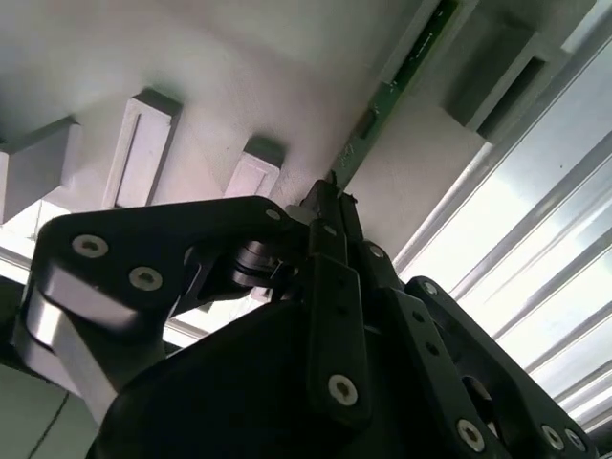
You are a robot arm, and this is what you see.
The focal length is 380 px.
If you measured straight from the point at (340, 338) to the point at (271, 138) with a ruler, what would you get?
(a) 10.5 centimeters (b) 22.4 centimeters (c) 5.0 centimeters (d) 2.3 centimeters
a

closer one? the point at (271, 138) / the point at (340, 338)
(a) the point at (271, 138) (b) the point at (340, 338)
b

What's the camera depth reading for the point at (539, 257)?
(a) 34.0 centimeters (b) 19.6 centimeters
b

